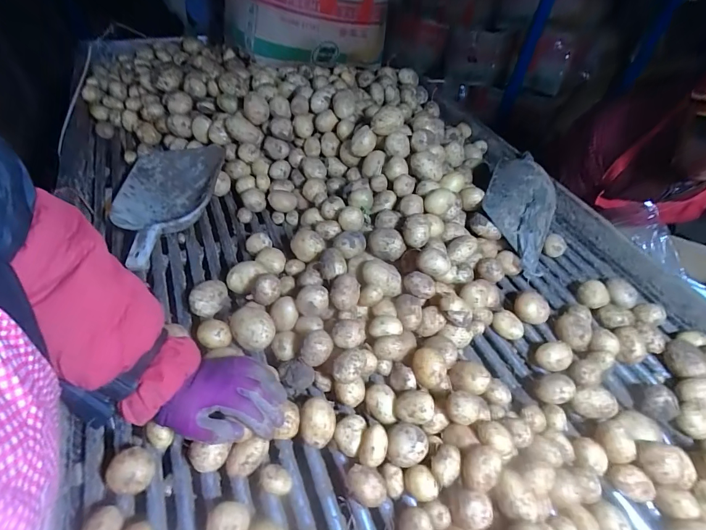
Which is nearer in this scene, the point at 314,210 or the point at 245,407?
the point at 245,407

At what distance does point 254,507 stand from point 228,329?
9.04 inches

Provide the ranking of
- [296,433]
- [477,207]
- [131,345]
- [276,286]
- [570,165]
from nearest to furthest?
[131,345]
[296,433]
[276,286]
[477,207]
[570,165]

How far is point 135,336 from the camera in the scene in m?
0.38

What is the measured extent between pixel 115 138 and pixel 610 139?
1.19 meters

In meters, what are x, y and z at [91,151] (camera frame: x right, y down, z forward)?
(-0.683, -0.295, 0.922)

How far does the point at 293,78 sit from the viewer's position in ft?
2.92

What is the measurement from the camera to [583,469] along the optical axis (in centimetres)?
44.6

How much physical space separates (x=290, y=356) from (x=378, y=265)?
0.19m

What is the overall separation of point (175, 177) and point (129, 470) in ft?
1.92

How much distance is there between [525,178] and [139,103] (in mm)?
1014

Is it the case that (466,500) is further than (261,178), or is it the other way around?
(261,178)

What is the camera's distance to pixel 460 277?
2.015 feet

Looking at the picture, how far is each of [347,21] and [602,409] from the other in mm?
1033

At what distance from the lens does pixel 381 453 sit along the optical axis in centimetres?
42.4

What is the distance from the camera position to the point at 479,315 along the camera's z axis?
0.59 m

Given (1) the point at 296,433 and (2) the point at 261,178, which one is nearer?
(1) the point at 296,433

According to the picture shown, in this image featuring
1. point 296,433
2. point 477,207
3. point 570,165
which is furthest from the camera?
point 570,165

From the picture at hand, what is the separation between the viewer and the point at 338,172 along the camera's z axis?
789mm

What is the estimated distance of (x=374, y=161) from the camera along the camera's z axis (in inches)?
28.21

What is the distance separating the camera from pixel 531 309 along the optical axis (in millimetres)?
591

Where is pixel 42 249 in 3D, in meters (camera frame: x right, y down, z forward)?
(-0.283, -0.014, 0.322)

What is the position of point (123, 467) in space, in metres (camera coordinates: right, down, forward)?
(-0.259, 0.228, 0.398)
